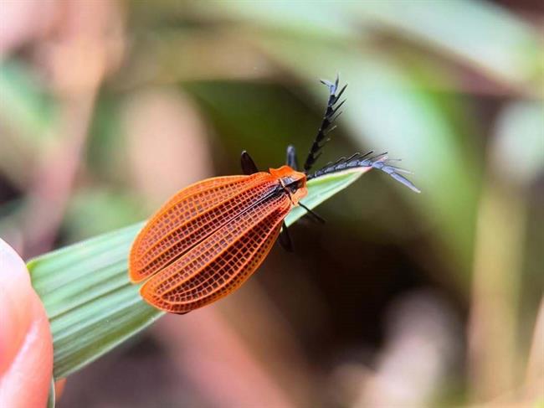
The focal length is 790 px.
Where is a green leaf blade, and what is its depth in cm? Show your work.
Pixel: (110, 291)
Endpoints: (49, 319), (368, 168)
Span in pixels = √((368 - 49)² + (319 - 168)²) = 353 px
True span ≈ 2.2 cm
Depth = focal length × true span / span in pixels = 790 × 2.2 / 353 = 4.9 cm
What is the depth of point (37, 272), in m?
0.050
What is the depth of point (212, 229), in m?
0.050
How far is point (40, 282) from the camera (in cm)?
5.0
